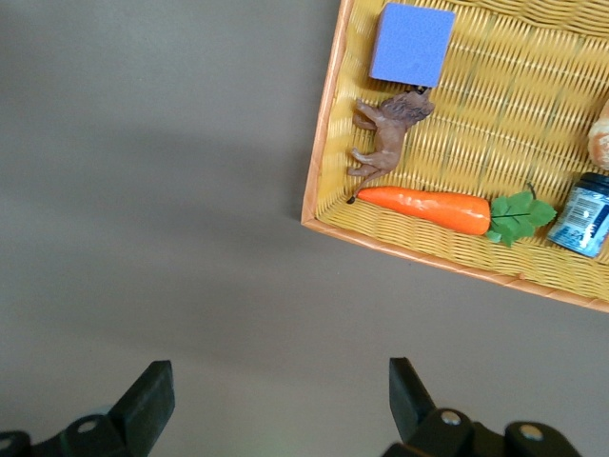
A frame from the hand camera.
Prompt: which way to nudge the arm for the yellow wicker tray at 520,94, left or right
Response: Easy: right.

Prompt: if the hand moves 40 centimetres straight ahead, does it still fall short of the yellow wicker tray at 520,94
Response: No.

